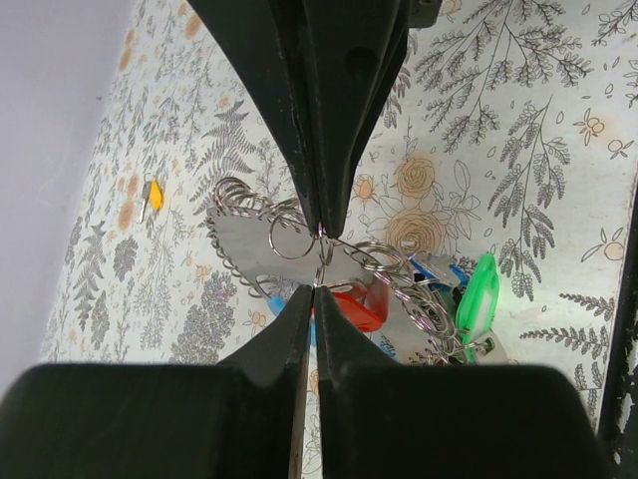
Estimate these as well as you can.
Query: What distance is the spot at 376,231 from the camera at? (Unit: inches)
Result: approx. 10.2 in
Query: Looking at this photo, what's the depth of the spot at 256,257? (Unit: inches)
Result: approx. 8.7 in
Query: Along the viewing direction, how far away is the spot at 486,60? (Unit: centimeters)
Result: approx. 23.4 cm
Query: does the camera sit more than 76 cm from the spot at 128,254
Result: no
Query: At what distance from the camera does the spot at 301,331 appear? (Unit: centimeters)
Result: approx. 9.8 cm
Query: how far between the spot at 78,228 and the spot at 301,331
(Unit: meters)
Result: approx. 0.629 m
